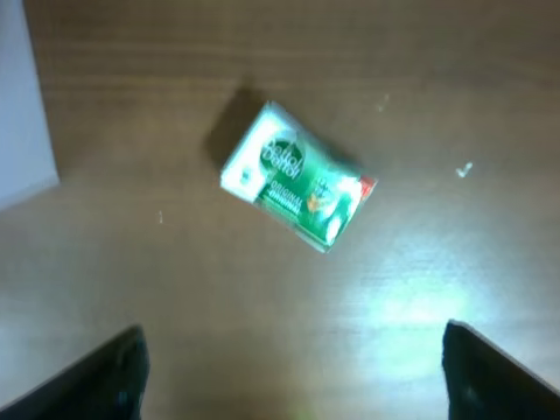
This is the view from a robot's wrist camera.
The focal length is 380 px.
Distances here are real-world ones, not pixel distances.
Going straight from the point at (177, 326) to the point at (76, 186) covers 12.7 centimeters.
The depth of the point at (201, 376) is 30.8 centimeters.
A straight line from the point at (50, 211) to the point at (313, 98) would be 19.4 centimeters long.
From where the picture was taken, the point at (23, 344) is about 28.7 centimeters away.
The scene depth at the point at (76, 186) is 25.5 centimeters.
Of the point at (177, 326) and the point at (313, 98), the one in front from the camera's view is the point at (313, 98).
